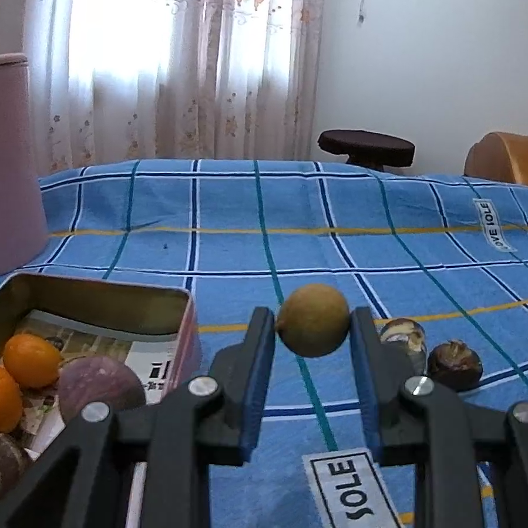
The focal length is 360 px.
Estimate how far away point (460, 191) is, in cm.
47.7
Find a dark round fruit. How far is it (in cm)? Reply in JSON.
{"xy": [454, 365], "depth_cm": 21.0}
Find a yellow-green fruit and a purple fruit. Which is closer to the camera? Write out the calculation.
Yellow-green fruit: at (313, 315), depth ≈ 11.2 cm
Purple fruit: at (88, 379), depth ≈ 13.3 cm
Compare the depths: 11.2 < 13.3
Closer: yellow-green fruit
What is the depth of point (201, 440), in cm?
6.4
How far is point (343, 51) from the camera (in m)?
2.423
